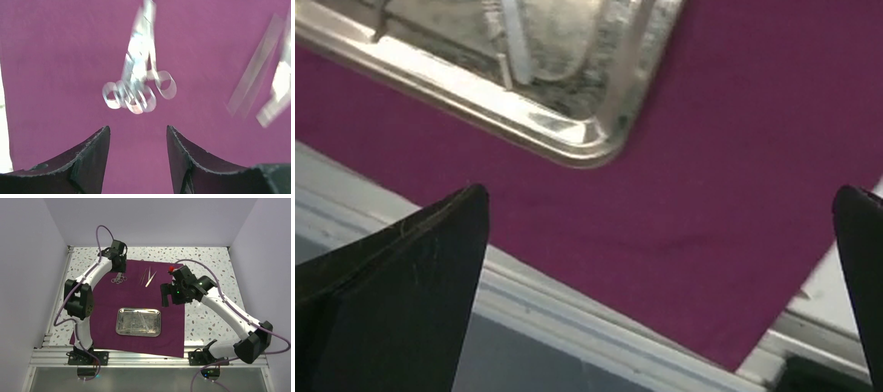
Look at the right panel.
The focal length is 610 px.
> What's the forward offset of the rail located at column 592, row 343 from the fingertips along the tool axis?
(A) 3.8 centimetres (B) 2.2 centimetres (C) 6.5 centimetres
(C) 6.5 centimetres
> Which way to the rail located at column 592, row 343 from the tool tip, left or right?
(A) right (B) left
(B) left
